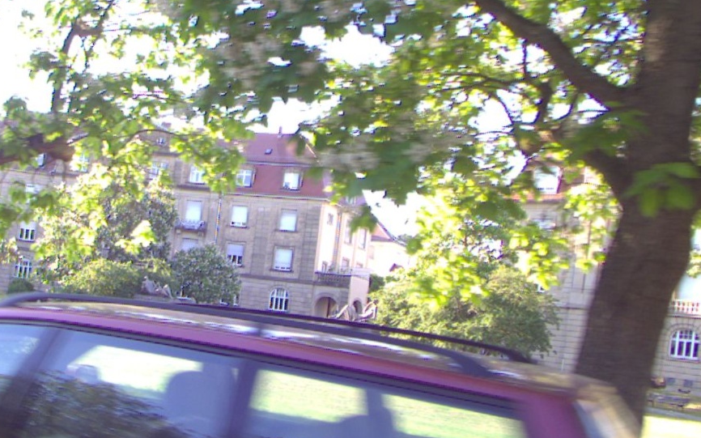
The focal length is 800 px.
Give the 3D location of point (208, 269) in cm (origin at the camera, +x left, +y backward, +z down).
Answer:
(1166, -6485, 392)

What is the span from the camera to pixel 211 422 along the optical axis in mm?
3729

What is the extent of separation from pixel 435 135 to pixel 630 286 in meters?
2.48

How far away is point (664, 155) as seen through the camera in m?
7.63

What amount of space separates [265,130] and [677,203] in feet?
13.0

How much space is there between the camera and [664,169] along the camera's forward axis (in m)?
7.60

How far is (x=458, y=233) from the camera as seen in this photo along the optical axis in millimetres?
13345

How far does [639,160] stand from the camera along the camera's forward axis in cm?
774

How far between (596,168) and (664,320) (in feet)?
5.71

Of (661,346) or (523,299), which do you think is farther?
(523,299)

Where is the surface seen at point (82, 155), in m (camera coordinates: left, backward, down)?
(5.04, -14.67, -1.20)

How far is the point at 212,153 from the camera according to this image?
14.6 metres

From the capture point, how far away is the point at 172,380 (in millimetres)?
3277

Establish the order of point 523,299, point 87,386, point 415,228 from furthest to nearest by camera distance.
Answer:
point 523,299
point 415,228
point 87,386

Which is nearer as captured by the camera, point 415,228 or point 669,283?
point 669,283

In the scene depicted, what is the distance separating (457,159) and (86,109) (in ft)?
16.1

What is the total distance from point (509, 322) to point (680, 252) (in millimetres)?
38271

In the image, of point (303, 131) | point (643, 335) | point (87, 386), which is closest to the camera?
point (87, 386)

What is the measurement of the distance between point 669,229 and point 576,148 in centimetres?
120

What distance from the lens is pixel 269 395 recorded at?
7.55 ft

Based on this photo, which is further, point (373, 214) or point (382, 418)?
point (373, 214)

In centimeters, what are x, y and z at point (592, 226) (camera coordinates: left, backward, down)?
(-362, -1337, 15)

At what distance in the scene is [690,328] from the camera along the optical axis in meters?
65.8
